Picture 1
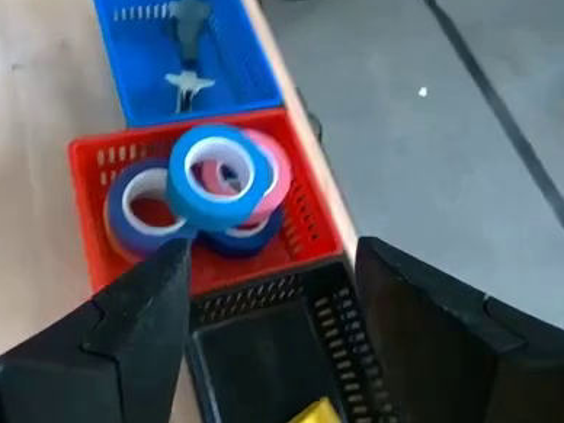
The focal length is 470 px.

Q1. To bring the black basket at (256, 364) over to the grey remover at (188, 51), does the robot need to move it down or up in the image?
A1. up

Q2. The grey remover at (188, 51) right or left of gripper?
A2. left

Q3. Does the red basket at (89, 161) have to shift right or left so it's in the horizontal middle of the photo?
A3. right

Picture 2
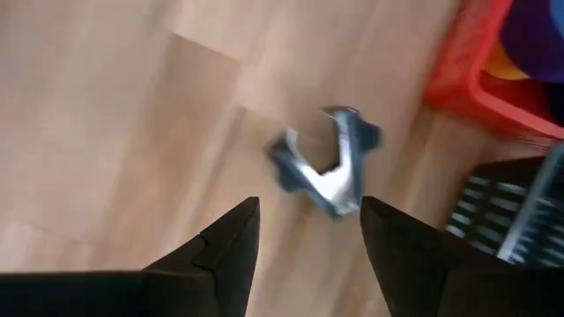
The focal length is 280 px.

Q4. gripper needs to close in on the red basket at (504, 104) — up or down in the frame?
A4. up

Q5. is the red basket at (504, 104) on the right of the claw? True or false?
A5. True

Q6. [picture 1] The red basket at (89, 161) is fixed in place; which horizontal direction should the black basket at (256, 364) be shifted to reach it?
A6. left

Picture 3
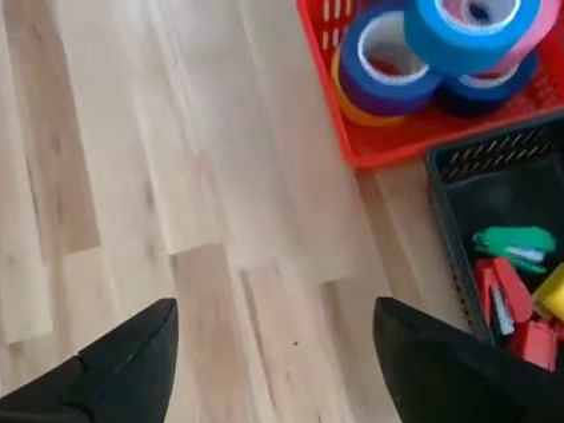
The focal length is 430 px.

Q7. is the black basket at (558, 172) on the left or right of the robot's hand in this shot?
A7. right

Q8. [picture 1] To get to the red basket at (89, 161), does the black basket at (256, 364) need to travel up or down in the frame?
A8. up

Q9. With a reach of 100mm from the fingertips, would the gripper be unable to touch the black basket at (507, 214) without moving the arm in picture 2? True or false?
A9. False

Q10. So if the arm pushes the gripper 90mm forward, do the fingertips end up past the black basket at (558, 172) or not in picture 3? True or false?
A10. False

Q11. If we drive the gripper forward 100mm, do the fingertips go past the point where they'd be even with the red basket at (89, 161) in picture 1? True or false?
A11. False

